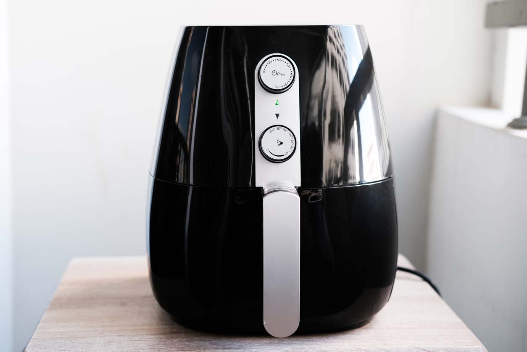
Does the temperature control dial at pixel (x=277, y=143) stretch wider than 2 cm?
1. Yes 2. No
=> 1
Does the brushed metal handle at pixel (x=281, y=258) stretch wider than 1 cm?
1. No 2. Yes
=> 2
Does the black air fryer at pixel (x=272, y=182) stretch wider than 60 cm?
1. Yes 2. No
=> 2
